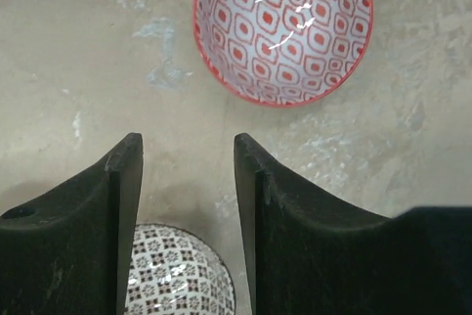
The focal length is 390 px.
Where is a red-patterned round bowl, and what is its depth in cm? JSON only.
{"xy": [283, 14], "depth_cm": 29.4}
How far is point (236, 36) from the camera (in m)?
0.292
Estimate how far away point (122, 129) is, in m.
0.308
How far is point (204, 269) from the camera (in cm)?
25.2
